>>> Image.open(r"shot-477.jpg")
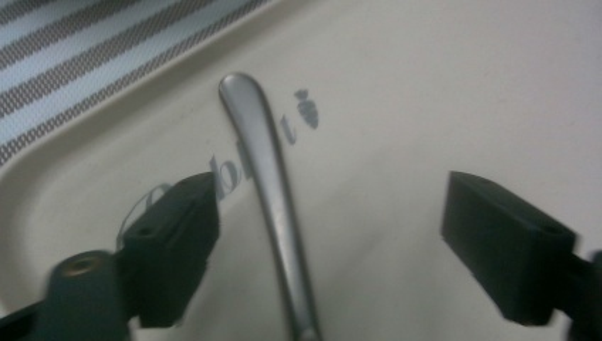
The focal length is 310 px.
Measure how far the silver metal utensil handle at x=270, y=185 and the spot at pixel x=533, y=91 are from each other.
14.1 centimeters
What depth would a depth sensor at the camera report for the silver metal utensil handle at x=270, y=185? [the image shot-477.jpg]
12.6 centimeters
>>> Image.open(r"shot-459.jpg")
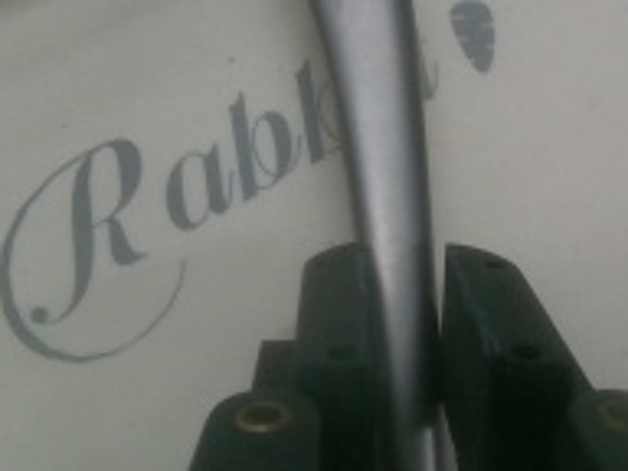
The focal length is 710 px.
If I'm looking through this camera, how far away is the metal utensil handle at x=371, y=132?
9.8 centimeters
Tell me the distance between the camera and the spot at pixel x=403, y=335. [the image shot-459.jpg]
9.5 centimeters
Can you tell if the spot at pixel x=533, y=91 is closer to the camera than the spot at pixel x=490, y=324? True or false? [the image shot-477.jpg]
false
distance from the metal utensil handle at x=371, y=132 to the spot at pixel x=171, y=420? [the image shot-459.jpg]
5.5 centimeters
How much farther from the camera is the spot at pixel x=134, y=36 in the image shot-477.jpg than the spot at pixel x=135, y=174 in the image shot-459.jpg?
2.5 centimeters
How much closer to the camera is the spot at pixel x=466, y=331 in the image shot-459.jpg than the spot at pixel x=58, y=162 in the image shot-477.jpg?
3.3 centimeters
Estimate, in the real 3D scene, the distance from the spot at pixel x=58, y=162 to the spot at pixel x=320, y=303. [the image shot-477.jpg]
11.3 centimeters
